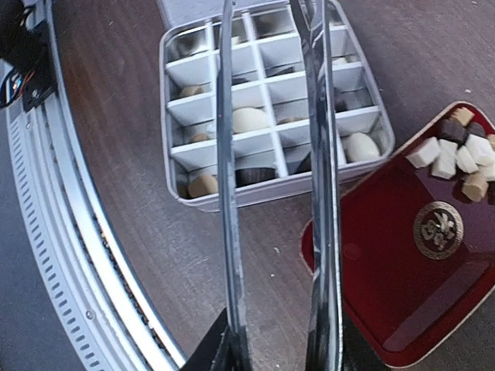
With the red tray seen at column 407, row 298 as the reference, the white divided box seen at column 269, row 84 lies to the left in the picture.
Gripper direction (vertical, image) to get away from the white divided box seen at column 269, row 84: down.
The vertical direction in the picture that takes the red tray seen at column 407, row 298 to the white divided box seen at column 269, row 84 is up.
